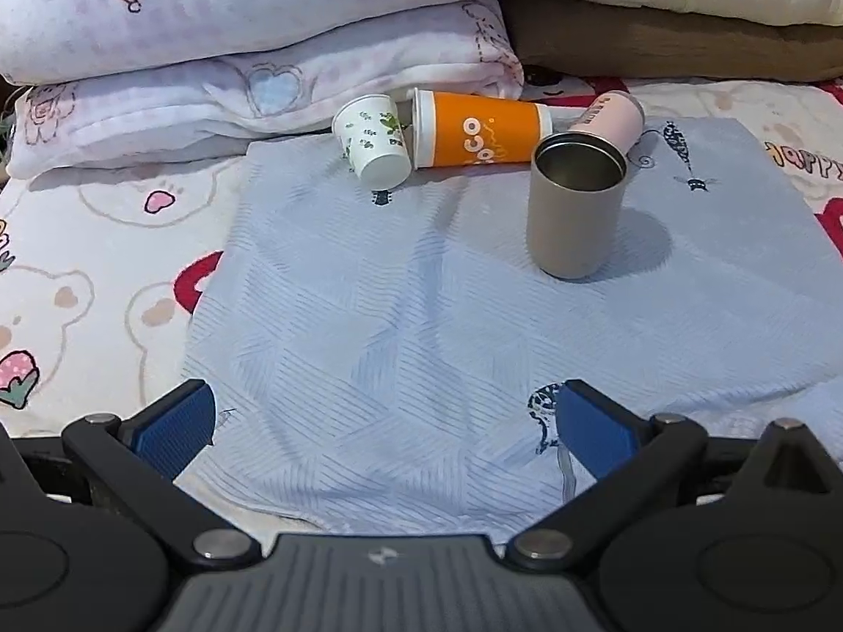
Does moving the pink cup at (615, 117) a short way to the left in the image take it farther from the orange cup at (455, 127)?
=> No.
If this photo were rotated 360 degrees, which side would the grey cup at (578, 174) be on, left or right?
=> Right.
